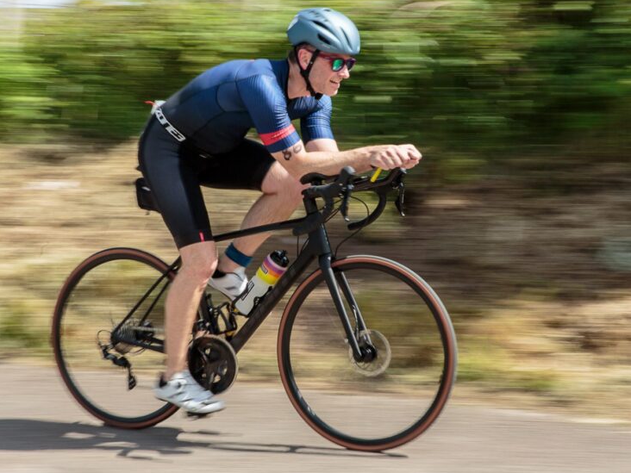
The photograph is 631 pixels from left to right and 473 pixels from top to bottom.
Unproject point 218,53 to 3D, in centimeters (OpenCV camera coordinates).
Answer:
(-80, -151, 831)

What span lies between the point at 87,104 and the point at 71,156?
546 millimetres

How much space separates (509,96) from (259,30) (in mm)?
2351

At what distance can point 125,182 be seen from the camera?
8.22 metres

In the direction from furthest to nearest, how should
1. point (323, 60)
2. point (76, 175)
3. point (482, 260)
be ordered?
point (76, 175) > point (482, 260) > point (323, 60)

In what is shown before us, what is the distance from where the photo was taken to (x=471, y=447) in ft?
14.6

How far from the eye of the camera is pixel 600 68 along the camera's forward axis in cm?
635

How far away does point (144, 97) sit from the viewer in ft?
28.7

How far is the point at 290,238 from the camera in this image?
6761 millimetres

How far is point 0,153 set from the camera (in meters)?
8.87

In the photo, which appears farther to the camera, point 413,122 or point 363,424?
point 413,122

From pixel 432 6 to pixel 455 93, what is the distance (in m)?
0.71

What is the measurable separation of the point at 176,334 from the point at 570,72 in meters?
3.36

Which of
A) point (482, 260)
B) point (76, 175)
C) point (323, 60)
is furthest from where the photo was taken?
point (76, 175)

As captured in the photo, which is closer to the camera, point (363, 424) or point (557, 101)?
point (363, 424)

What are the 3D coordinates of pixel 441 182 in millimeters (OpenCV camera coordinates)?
(893, -384, 7131)

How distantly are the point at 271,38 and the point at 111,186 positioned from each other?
1770mm

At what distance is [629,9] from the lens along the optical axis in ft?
20.3

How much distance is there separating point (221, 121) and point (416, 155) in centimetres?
93

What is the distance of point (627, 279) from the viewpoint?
6309mm

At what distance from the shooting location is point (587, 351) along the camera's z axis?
580 cm

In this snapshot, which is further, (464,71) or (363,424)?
(464,71)

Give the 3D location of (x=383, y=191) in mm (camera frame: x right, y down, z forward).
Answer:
(291, -193, 4342)
